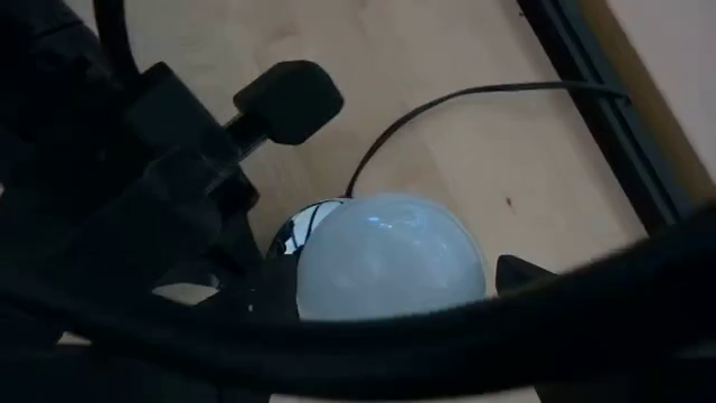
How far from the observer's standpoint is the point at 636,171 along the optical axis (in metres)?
0.26

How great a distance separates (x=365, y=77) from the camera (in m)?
0.26

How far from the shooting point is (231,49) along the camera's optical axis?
0.25 m

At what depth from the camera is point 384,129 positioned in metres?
0.26

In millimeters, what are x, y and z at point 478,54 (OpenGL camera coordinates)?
(86, 111, -271)

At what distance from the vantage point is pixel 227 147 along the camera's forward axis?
12.3 cm

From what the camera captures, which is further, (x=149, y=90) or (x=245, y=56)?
(x=245, y=56)

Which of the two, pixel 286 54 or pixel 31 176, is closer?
pixel 31 176

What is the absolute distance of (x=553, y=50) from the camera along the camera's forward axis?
0.27 m

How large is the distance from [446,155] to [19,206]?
0.735 ft

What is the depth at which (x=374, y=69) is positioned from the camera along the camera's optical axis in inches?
10.27

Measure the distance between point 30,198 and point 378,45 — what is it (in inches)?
8.82

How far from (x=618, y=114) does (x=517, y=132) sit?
7.4 cm

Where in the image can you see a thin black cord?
[446, 97]

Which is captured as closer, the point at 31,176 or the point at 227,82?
the point at 31,176

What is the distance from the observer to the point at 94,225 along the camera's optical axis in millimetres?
93

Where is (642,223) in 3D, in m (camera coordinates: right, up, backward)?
(0.207, -0.015, -0.266)
